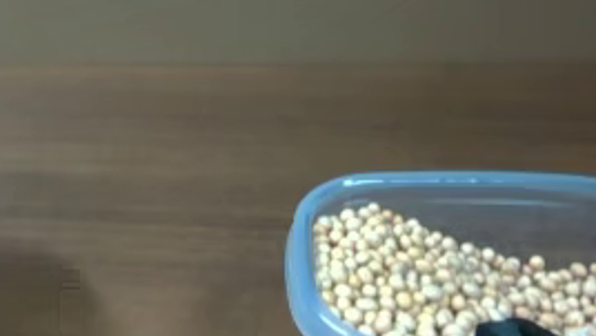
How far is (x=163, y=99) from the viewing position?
1.870 feet

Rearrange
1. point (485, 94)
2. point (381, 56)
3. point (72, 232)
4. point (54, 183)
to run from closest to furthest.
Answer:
point (72, 232) < point (54, 183) < point (485, 94) < point (381, 56)

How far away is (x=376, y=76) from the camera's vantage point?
2.013 ft

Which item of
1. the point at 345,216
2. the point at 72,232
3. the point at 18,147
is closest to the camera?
the point at 345,216

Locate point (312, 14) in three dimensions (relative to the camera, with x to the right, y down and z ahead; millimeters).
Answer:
(11, -129, 610)

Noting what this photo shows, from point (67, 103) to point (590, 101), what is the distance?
0.396 metres

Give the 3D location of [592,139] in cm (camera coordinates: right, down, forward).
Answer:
(19.3, -2.2, 53.7)

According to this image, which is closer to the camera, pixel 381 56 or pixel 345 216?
pixel 345 216

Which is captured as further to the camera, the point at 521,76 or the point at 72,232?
the point at 521,76

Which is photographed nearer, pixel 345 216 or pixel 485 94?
pixel 345 216

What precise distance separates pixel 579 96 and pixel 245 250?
30.9 cm

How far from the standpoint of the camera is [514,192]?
1.150 ft

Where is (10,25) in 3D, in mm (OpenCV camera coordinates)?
(-255, -125, 600)

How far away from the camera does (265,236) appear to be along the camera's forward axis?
1.403 ft

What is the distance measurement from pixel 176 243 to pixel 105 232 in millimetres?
45

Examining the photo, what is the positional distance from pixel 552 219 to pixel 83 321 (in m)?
0.225

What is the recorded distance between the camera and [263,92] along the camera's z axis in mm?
585

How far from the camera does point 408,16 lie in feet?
2.021

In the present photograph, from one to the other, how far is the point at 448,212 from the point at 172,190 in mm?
183

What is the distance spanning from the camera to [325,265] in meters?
0.301

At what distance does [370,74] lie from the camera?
618mm

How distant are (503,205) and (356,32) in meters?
0.302

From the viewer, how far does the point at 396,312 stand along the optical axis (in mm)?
285
